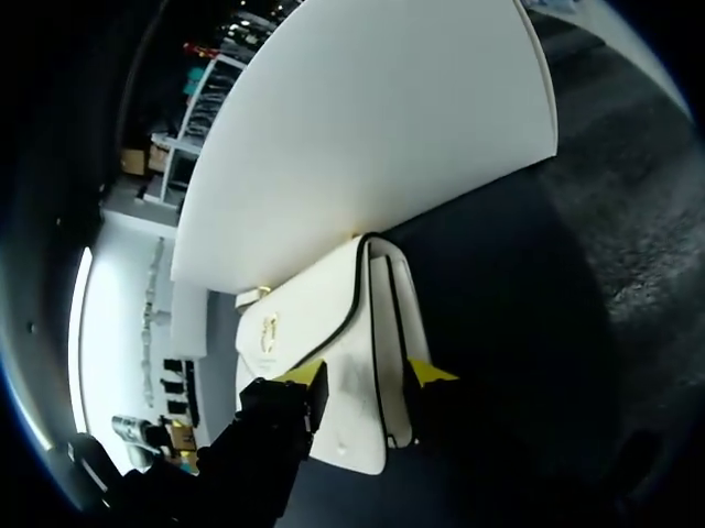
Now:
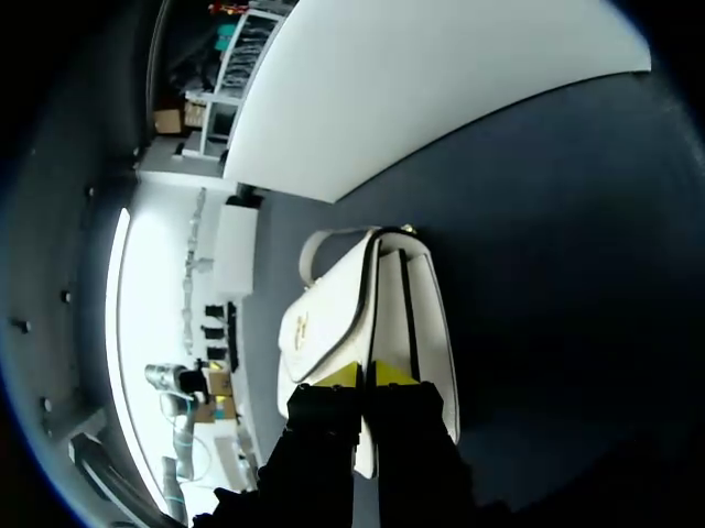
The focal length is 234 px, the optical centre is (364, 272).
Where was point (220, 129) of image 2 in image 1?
[181, 176]
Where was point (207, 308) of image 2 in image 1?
[166, 362]
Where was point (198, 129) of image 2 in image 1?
[160, 173]
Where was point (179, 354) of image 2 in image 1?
[141, 408]
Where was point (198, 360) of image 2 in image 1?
[161, 416]
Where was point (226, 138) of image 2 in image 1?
[185, 185]
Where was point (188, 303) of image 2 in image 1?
[147, 355]
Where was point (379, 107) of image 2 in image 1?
[276, 238]
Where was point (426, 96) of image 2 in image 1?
[311, 228]
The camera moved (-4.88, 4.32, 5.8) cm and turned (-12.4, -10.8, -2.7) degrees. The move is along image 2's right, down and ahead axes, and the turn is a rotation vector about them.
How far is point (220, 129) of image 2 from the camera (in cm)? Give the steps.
Match in image 1: (181, 176)
Lens distortion: too large to triangulate
Depth by eye ≈ 262.5 cm
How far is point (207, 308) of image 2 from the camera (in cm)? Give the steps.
Match in image 1: (166, 362)
Lens distortion: too large to triangulate
Depth by eye ≈ 197.7 cm
